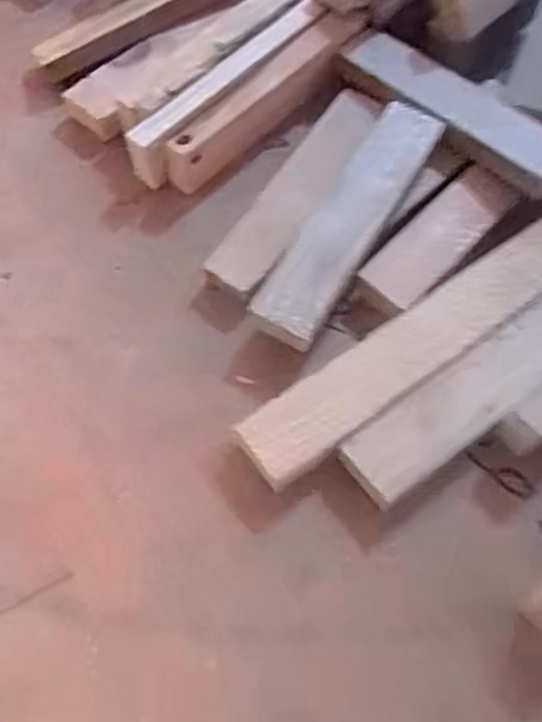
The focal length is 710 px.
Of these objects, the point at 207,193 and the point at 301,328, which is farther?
the point at 207,193

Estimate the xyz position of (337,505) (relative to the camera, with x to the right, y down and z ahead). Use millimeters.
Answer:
(32, 70, 348)

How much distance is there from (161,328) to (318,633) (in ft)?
0.583

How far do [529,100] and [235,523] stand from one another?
293mm

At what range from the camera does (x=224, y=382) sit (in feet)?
1.243

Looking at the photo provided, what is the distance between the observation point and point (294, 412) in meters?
0.349

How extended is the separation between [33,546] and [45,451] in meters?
0.048

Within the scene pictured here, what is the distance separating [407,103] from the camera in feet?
1.343

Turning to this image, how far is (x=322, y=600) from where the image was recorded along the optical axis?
1.086 ft

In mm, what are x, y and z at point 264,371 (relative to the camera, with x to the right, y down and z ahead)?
(-3, 5, 378)

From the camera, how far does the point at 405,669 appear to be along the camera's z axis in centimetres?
31.6

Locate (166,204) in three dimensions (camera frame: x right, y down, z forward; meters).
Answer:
(-0.064, -0.096, 0.431)

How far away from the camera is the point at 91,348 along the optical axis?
39.2 centimetres

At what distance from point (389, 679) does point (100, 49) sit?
409 millimetres

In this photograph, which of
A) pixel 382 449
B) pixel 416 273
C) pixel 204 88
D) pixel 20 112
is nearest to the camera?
pixel 382 449

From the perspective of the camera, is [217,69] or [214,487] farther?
[217,69]

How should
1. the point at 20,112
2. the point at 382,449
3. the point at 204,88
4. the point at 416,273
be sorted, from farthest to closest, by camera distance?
the point at 20,112
the point at 204,88
the point at 416,273
the point at 382,449

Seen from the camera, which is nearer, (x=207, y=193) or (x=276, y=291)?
(x=276, y=291)

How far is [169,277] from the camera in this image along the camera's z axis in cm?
40.7

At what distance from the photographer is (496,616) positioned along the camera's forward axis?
0.326 m

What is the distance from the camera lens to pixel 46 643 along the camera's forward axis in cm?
32.8

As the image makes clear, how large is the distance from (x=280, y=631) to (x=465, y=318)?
0.179m
